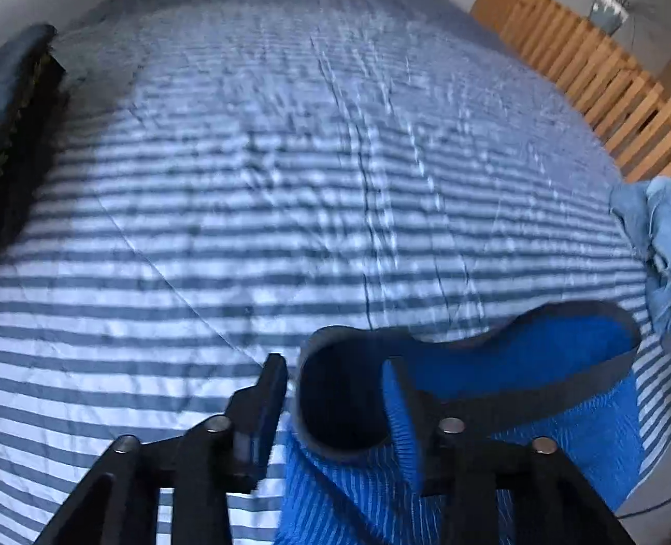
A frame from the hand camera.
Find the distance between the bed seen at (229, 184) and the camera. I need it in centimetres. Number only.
24.8
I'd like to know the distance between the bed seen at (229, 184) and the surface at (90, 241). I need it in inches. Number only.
5.0
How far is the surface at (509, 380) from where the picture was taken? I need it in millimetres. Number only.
207
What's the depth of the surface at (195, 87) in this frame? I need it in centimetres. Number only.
29.9
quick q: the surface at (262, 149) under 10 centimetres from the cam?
No
